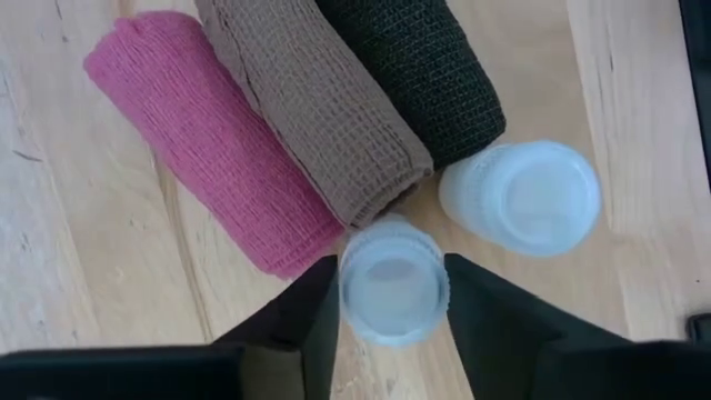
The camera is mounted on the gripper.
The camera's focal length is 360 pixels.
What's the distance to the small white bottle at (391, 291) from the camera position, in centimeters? Its depth is about 9.5cm.
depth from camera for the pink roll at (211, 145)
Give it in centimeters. It's roughly 12.0cm from the lens.
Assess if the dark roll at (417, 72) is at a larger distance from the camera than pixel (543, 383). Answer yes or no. yes
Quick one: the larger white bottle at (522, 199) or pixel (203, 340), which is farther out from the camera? Pixel (203, 340).
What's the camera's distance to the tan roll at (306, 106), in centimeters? About 10.6cm.
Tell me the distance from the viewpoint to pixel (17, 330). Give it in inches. Maybe 6.5in.
